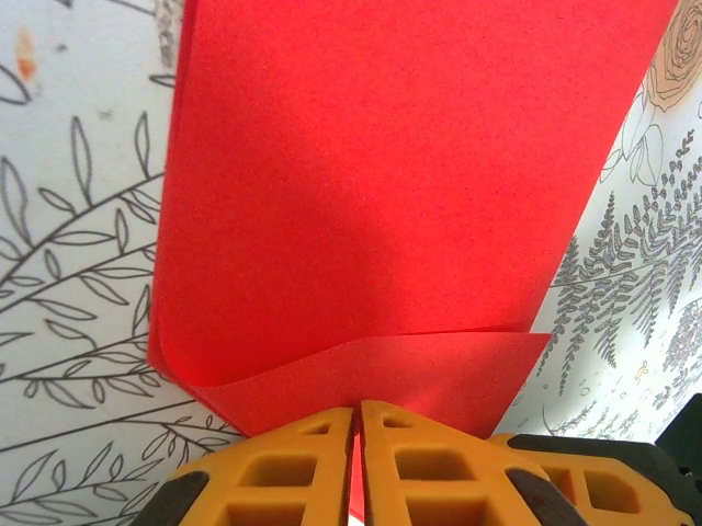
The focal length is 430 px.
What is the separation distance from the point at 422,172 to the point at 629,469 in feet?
0.301

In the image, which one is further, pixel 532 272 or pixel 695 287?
pixel 695 287

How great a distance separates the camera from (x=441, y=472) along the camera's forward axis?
0.072 metres

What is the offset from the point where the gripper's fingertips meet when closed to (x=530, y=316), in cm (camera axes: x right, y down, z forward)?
(4.8, -2.1, 2.3)

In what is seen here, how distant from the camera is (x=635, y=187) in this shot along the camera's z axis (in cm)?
13.1

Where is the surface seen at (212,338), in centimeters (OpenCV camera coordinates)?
(-2.1, 1.2, 6.6)

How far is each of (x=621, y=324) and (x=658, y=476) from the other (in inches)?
3.12

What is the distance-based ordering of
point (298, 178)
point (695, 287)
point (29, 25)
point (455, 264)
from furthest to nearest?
point (695, 287)
point (455, 264)
point (298, 178)
point (29, 25)

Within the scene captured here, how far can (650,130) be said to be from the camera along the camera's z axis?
12.3cm

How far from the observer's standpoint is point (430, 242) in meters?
0.085

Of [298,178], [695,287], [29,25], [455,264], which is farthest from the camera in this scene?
[695,287]

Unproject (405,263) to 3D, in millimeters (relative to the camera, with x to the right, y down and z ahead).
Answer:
(11, 0, 83)

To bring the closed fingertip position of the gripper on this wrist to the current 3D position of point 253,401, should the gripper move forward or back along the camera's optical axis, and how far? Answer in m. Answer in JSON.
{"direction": "back", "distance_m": 0.019}

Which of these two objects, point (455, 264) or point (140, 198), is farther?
point (455, 264)

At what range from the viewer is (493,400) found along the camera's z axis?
11.9cm

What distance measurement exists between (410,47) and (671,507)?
0.112 m

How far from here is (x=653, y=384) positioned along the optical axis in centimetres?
23.3

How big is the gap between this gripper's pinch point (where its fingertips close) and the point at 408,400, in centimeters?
1.4

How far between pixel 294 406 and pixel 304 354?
0.011m

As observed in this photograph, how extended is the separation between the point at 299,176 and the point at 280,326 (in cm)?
2.5

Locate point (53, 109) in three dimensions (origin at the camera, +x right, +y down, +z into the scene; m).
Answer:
(-0.031, -0.016, 0.045)

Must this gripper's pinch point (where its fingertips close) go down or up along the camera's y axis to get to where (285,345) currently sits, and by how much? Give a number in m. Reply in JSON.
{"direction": "up", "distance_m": 0.021}

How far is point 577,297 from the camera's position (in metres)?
0.137

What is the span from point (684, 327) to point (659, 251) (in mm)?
95

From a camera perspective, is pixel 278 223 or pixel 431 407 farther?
pixel 431 407

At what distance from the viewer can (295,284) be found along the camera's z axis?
71 millimetres

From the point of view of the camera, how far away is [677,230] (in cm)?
16.6
